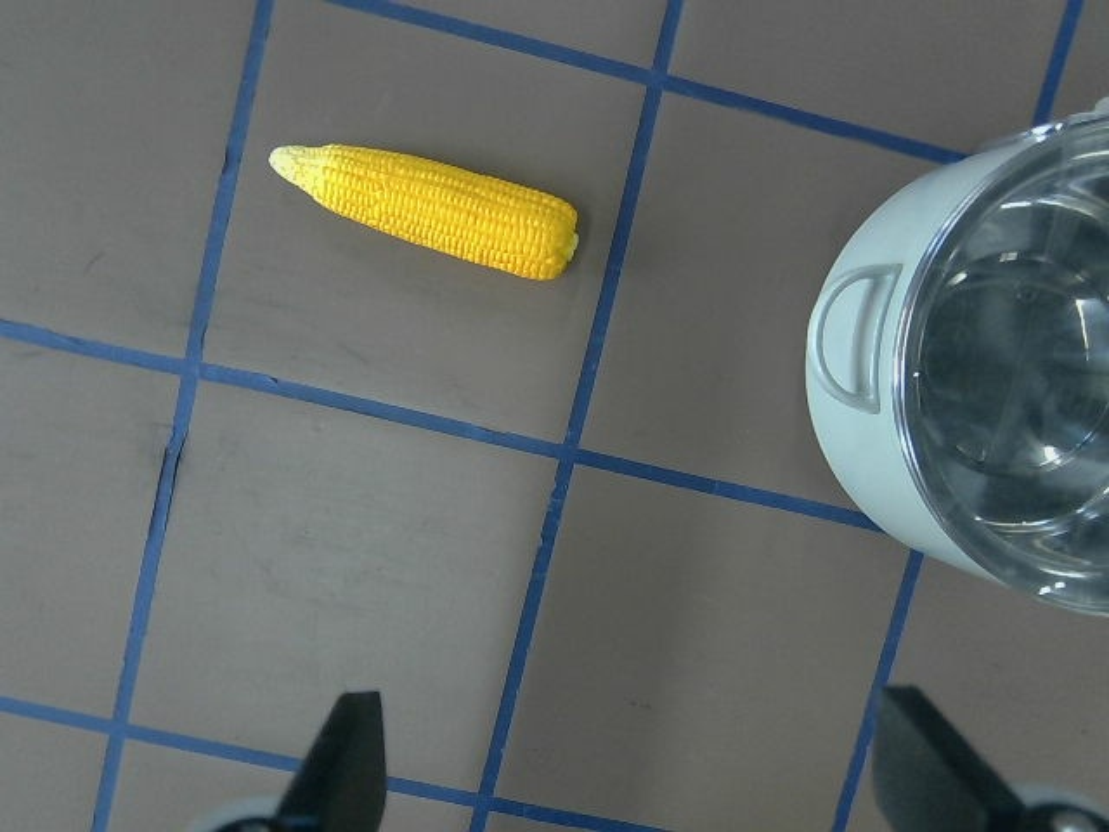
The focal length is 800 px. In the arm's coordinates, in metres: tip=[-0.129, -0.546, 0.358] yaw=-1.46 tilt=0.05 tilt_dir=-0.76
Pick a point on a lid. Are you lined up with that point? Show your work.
Lid: at (1002, 337)
Where the gripper would land: (557, 468)
Error right in the image ≈ 0.266 m
Error up in the image ≈ 0.081 m
Image right, in the arm's axes = (cos(yaw), sin(yaw)) = (cos(-1.46), sin(-1.46)) = (0.111, -0.994)
Image up, in the arm's axes = (-sin(yaw), cos(yaw)) = (0.994, 0.111)
Move = error right * image right + error up * image up = 0.266 * (0.111, -0.994) + 0.081 * (0.994, 0.111) = (0.110, -0.255) m
Goal = tip + move = (-0.129, -0.546) + (0.110, -0.255) = (-0.019, -0.801) m
Length of the move = sqrt(0.110^2 + (-0.255)^2) = 0.278 m
Lined up (within 0.02 m)? 0.278 >= 0.02, so no
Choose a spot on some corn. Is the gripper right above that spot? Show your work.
Corn: at (487, 221)
Where the gripper would land: (557, 468)
Error right in the image ≈ -0.041 m
Error up in the image ≈ 0.147 m
Image right, in the arm's axes = (cos(yaw), sin(yaw)) = (cos(-1.46), sin(-1.46)) = (0.111, -0.994)
Image up, in the arm's axes = (-sin(yaw), cos(yaw)) = (0.994, 0.111)
Move = error right * image right + error up * image up = -0.041 * (0.111, -0.994) + 0.147 * (0.994, 0.111) = (0.142, 0.057) m
Goal = tip + move = (-0.129, -0.546) + (0.142, 0.057) = (0.013, -0.489) m
Length of the move = sqrt(0.142^2 + 0.057^2) = 0.153 m
Lined up (within 0.02 m)? 0.153 >= 0.02, so no
